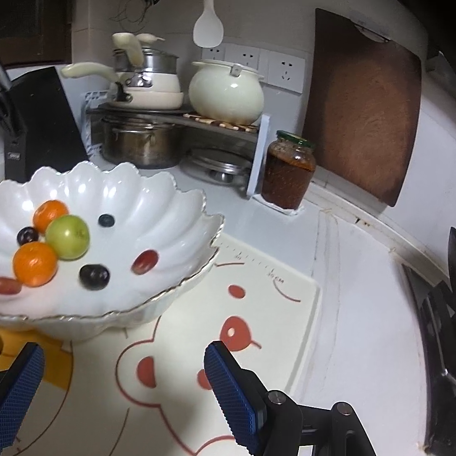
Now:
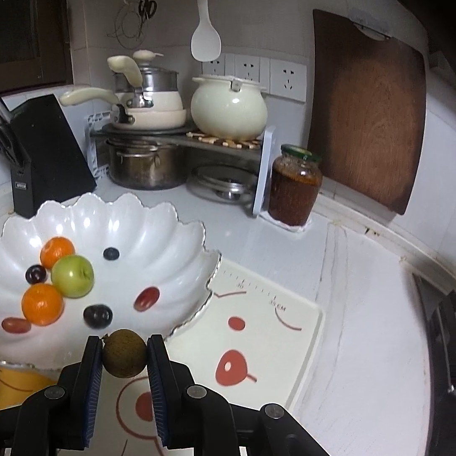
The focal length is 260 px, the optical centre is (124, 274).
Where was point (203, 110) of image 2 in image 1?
[201, 93]
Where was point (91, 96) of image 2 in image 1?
[92, 71]
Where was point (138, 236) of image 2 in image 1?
[134, 204]
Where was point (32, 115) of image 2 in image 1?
[32, 86]
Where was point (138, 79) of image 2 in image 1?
[140, 59]
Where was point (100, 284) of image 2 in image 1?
[95, 248]
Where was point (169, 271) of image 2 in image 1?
[168, 237]
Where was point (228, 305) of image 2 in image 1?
[226, 274]
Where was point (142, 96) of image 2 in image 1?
[141, 76]
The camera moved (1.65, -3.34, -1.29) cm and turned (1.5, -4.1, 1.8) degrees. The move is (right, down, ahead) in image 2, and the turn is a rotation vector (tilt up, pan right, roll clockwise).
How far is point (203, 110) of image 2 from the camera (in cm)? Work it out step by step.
In image 1: (201, 93)
Lens distortion: too large to triangulate
Depth by eye ≈ 41.1 cm
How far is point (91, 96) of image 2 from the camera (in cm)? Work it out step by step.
In image 1: (92, 71)
Lens distortion: too large to triangulate
Depth by eye ≈ 37.4 cm
